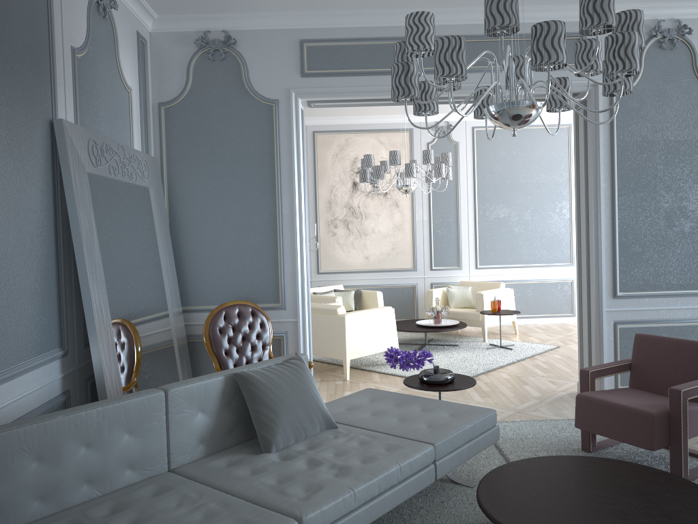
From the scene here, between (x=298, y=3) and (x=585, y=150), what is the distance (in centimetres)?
222

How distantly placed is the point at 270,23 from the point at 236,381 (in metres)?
2.61

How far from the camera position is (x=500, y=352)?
6092 mm

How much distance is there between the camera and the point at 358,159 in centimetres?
780

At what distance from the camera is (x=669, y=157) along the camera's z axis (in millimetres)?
4198

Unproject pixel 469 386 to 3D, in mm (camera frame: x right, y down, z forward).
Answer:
(659, 740, 3312)

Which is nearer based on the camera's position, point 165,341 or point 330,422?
point 330,422

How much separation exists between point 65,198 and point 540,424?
3026mm

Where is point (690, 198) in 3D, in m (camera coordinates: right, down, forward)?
(2.38, -0.37, 4.21)

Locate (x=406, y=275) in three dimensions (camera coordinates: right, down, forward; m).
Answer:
(0.75, 0.32, 7.85)

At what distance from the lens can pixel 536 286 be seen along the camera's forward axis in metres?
7.88

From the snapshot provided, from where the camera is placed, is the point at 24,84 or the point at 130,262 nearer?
the point at 24,84

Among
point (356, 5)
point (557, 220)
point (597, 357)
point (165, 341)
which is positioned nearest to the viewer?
point (165, 341)

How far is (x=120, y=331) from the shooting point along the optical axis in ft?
9.84

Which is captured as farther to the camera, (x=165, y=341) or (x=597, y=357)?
(x=597, y=357)

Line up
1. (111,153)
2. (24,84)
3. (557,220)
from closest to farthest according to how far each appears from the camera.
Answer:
(24,84) → (111,153) → (557,220)

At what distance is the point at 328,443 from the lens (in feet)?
8.31

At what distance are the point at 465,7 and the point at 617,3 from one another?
3.37 ft

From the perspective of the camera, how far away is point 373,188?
25.6 feet

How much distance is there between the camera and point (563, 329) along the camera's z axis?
7.38m

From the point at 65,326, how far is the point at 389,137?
5.69 meters

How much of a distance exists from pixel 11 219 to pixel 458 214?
243 inches

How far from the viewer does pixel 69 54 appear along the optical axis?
286 cm
